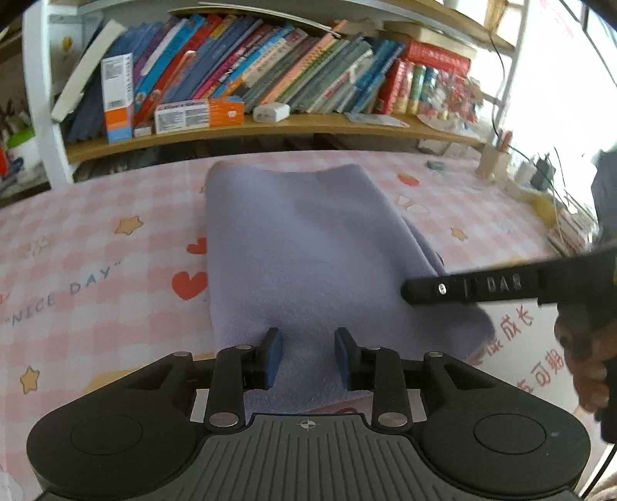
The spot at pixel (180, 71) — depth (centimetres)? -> 36.3 cm.
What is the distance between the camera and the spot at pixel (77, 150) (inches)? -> 13.4 in.
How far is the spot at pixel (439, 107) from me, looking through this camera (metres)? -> 0.529 m.
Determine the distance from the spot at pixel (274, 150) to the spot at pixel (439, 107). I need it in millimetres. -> 393 mm.
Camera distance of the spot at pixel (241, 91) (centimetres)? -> 43.9 cm.
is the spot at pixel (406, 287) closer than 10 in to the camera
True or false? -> True.
